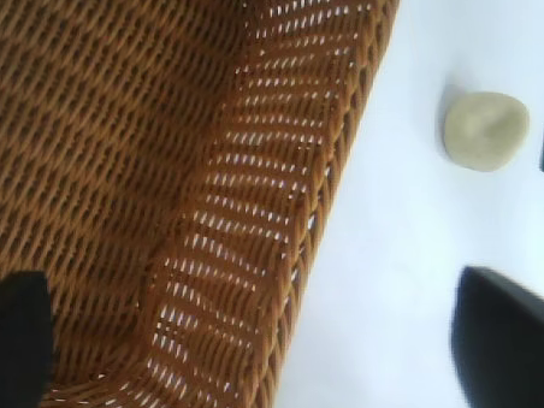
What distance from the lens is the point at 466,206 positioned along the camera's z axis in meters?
0.481

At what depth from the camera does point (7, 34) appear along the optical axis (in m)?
0.258

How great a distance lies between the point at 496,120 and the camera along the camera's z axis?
17.84 inches

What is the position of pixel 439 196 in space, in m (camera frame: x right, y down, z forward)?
(0.124, -0.005, 0.460)

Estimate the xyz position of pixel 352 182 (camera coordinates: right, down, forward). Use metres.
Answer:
(0.052, -0.014, 0.405)

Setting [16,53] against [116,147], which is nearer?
[16,53]

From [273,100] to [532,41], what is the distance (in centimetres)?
32.0

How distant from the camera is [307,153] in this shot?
0.279 m

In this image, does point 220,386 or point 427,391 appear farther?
point 427,391

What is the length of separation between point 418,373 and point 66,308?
0.278 m

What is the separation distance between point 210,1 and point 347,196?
154 millimetres

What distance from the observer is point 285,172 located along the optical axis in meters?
0.282

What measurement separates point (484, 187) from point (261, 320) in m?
0.299

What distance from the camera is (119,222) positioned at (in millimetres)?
295

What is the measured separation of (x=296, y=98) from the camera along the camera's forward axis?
298mm

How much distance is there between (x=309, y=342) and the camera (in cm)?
39.1

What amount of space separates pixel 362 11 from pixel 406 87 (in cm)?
14.8

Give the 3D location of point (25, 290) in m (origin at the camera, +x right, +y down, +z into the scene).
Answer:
(-0.043, 0.015, 0.109)

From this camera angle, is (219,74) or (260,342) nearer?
(260,342)

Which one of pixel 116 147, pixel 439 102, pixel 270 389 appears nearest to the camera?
pixel 270 389

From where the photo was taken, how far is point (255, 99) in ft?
1.038

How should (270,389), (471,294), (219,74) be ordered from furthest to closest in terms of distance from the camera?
(219,74), (270,389), (471,294)

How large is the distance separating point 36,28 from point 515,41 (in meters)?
0.392
